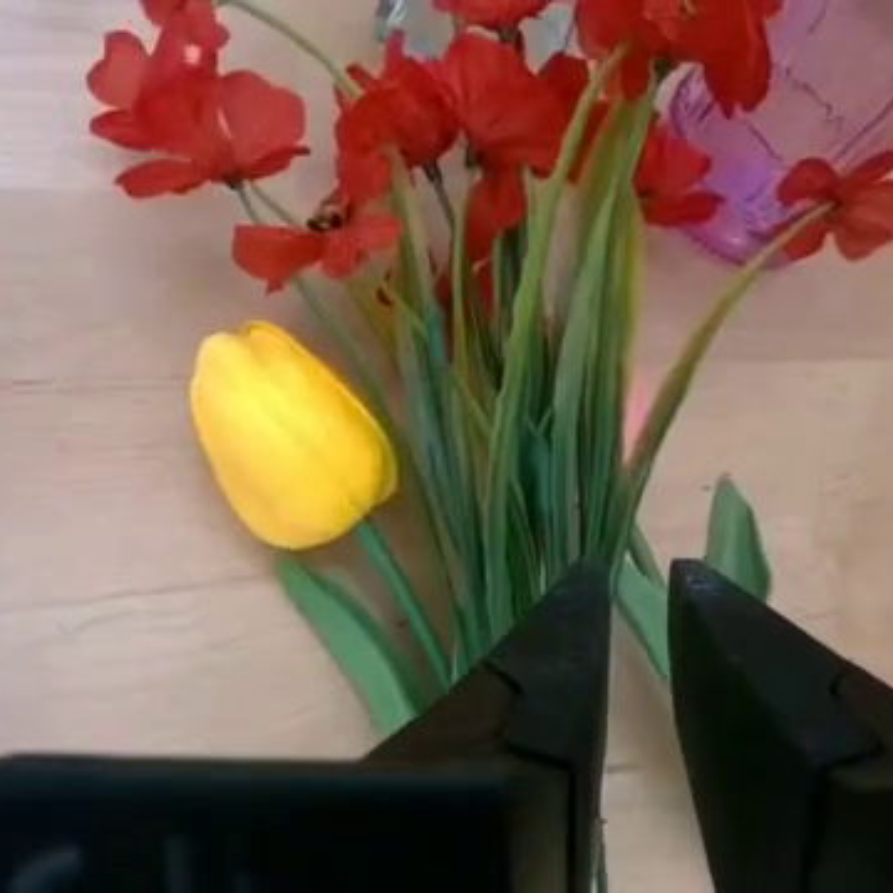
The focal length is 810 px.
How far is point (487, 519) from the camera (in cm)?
14.7
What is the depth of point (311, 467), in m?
0.147
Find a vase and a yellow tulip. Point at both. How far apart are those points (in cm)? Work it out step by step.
Vase: at (852, 78), depth ≈ 19.0 cm
Yellow tulip: at (293, 440), depth ≈ 14.6 cm
Offset across the image ≈ 14.8 cm
Depth offset = 19.0 - 14.6 = 4.4 cm
Total distance = √(offset across the image² + depth offset²) = √(14.8² + 4.4²) = 15.4 cm
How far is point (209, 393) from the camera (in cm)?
14.7
